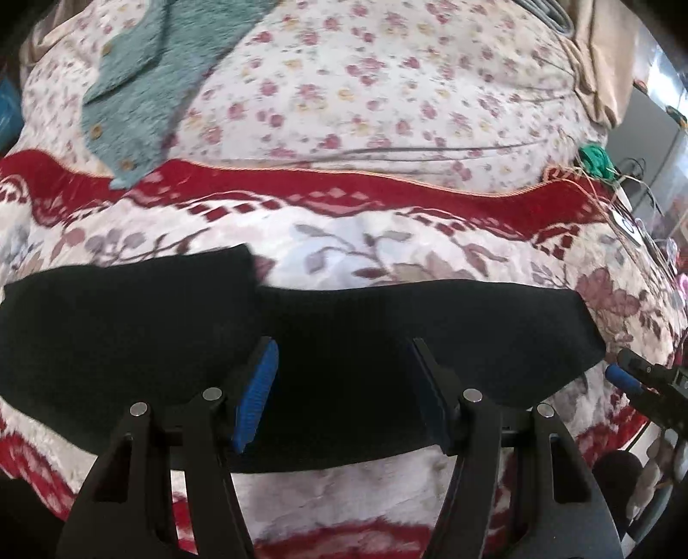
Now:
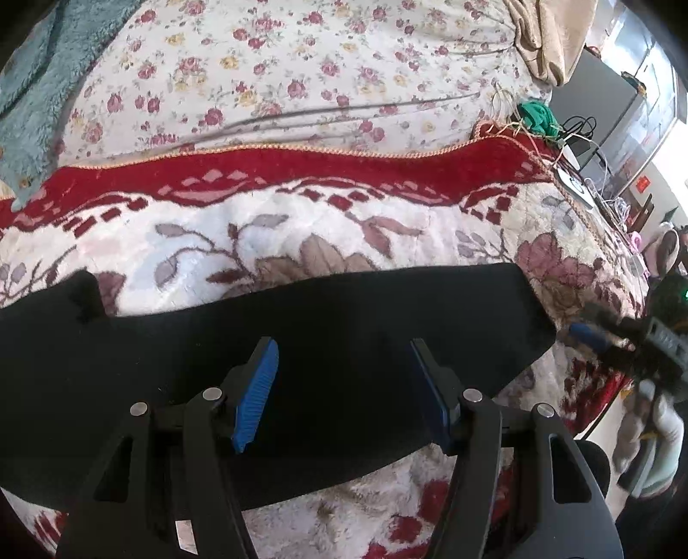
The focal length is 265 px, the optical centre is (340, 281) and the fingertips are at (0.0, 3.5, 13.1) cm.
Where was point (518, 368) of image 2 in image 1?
[577, 372]
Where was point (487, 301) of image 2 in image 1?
[556, 316]
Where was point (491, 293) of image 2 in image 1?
[558, 310]
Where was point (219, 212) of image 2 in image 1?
[353, 223]
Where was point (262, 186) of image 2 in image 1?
[383, 208]
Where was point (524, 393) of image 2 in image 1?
[579, 396]
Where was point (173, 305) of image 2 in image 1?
[326, 286]
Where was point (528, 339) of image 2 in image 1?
[583, 352]
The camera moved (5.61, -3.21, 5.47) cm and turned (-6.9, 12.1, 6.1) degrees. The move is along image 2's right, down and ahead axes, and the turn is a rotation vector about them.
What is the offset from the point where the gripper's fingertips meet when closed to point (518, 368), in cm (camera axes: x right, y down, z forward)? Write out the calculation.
In image 1: (577, 372)
Lens distortion: too large to triangulate
Depth by eye ≈ 18.6 cm
Right of the camera ≈ 15.7 cm
Down from the camera ≈ 7.7 cm
From the fingertips = (right, down, depth) − fingertips = (15.7, 7.7, 18.6) − (0.0, 3.5, 13.1) = (15.7, 4.2, 5.5) cm
Between the fingers? no
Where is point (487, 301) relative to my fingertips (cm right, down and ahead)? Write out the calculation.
In image 1: (556, 316)
Lens distortion: large, but it has little effect on this depth
Corrected for the turn = (556, 316) rotated by (6.9, -12.1, -6.1) degrees = (476, 264)
Parallax in y = 264 − 301 = -37 px
Pixels from centre = 264 − 281 = -17 px
Depth = (focal length × move down − pixels from centre × move ahead) / parallax = (265 × (-3.21) − (-17) × 5.47) / (-37) = (-850.65 − (-92.99)) / (-37) = -757.66 / (-37) = 20.5 cm
Right of the camera ≈ 12.7 cm
Down from the camera ≈ 1.7 cm
From the fingertips = (right, down, depth) − fingertips = (12.7, 1.7, 20.5) − (0.0, 3.5, 13.1) = (12.7, -1.8, 7.4) cm
Between the fingers? no
